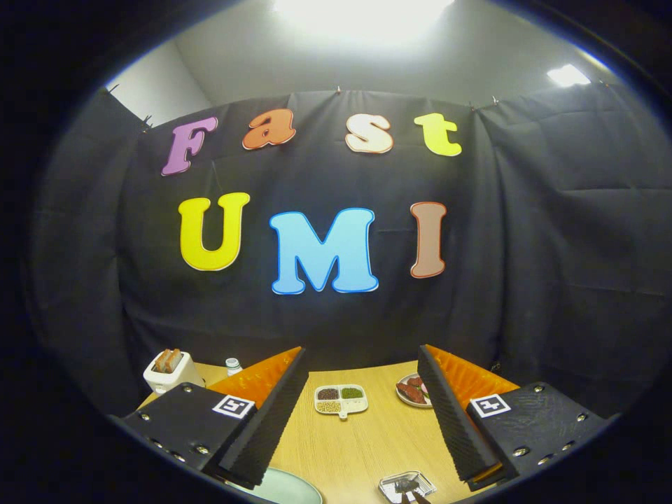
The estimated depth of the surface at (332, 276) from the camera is 737 mm.
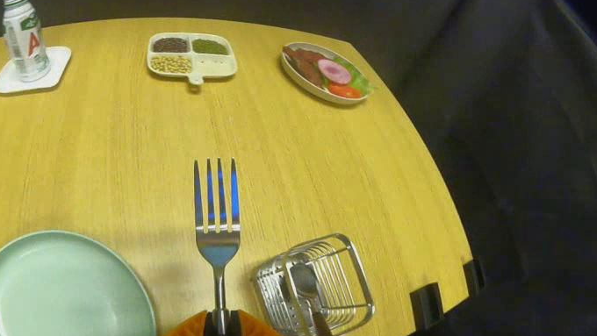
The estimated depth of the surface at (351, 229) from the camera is 395 mm.
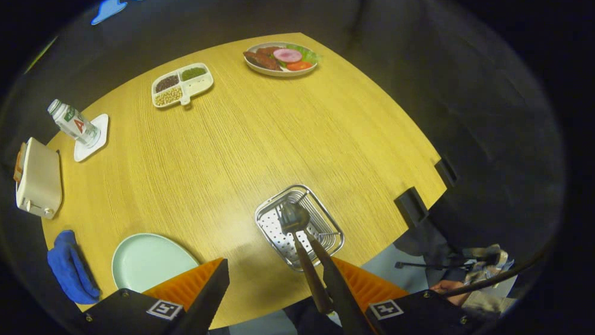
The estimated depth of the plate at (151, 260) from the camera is 212 mm.
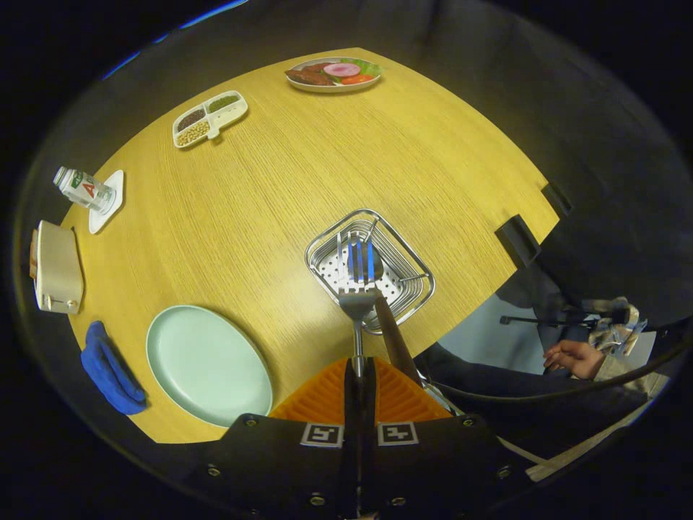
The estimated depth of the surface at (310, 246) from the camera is 286 mm.
